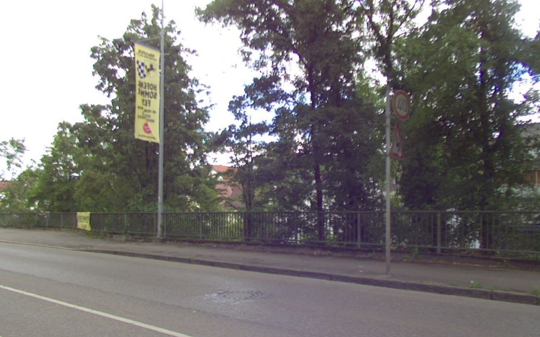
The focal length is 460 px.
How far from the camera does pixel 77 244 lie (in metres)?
18.5

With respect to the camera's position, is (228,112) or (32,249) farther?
(32,249)

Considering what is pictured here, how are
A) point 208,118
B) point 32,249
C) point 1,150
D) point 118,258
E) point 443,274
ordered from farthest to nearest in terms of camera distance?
point 1,150, point 208,118, point 32,249, point 118,258, point 443,274

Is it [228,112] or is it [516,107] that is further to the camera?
[228,112]

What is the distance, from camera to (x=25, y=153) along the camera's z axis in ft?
139

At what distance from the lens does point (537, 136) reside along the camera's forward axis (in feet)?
38.1

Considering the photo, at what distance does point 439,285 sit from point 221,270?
5.15m

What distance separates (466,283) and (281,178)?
22.0 feet

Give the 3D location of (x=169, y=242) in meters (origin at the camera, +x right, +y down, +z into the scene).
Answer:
(-3.88, 2.79, 17.26)

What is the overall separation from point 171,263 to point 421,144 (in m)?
7.14

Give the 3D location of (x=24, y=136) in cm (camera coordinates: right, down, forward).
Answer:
(-2328, -293, 4275)

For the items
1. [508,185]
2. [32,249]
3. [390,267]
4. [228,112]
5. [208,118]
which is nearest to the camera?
[390,267]

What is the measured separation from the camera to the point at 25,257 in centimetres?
1431

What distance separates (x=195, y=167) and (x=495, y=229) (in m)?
15.5

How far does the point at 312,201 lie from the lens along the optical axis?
14.9 m

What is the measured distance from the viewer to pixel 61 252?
16.0m

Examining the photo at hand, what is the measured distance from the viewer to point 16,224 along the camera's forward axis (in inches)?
1337

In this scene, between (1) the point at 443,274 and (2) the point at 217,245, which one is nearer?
(1) the point at 443,274

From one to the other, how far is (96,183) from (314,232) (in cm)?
1831

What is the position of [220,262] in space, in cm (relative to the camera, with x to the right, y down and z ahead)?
(-124, 229, 1115)

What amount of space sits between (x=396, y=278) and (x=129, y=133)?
1429 cm

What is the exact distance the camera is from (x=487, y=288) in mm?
7349

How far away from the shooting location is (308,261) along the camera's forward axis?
36.5ft
